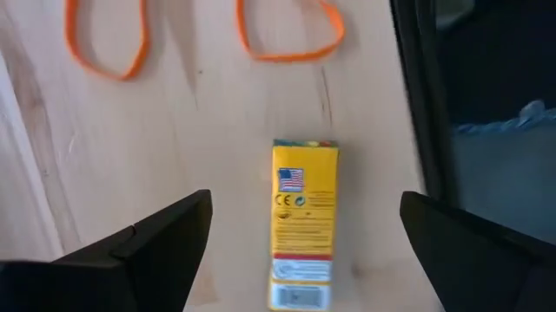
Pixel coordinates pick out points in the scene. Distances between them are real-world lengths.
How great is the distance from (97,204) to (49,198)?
0.030 m

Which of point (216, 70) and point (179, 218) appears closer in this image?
point (179, 218)

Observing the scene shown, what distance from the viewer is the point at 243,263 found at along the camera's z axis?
0.178 m

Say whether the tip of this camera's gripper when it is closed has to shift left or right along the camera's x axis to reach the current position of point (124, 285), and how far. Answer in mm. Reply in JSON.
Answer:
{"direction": "left", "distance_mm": 42}

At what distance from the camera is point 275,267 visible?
0.161 m

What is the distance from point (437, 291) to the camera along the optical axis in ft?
0.282

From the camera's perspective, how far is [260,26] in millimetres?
162

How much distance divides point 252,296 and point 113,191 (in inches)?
4.32

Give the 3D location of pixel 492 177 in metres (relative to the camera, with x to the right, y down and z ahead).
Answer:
(0.531, 0.047, 0.697)

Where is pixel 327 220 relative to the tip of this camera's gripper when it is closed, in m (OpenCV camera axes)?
(0.017, 0.016, 0.050)

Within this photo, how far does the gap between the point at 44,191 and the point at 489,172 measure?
848 millimetres

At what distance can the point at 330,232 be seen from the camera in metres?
0.160

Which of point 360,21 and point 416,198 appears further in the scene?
point 360,21

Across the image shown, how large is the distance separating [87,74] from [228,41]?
86mm

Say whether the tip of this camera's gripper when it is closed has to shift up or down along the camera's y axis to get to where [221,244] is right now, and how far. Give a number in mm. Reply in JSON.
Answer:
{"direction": "down", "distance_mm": 35}

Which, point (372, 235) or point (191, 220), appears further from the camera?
point (372, 235)

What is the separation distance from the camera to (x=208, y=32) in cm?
16.3

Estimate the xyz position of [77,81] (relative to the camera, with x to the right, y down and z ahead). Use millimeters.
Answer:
(-120, -46, 165)

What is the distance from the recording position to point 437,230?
0.276ft

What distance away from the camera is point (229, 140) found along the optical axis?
0.556 feet

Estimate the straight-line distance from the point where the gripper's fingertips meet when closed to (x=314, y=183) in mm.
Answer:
49

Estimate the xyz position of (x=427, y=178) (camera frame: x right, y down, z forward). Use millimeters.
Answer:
(91, 13, 173)

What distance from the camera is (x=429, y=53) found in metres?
0.164

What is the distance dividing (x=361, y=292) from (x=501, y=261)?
0.134 metres

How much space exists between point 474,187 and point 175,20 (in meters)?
0.783
